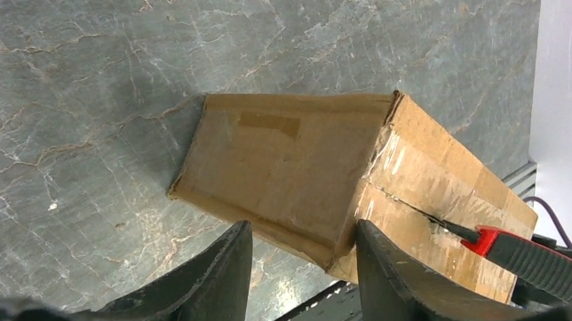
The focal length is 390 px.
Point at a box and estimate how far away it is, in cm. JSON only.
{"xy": [305, 165], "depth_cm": 16.9}
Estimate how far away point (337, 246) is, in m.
0.144
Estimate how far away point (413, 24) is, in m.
0.412
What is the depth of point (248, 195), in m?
0.193
